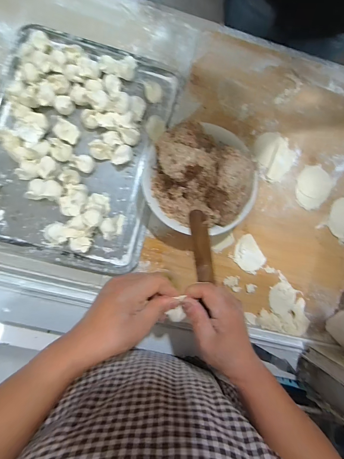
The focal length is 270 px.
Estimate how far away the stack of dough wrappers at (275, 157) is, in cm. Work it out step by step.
Endpoints: (274, 132), (274, 182)
True span ≈ 10.4 cm
Span in the image = 182 - 132 = 50 px
Distance from the camera = focal length × true span / span in the image = 270 × 10.4 / 50 = 56.2 cm
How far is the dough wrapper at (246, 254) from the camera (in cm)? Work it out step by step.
Endpoints: (238, 239), (258, 271)
True span ≈ 7.2 cm
Span in the image = √((258 - 238)² + (271 - 239)²) = 38 px
Distance from the camera = focal length × true span / span in the image = 270 × 7.2 / 38 = 51.2 cm
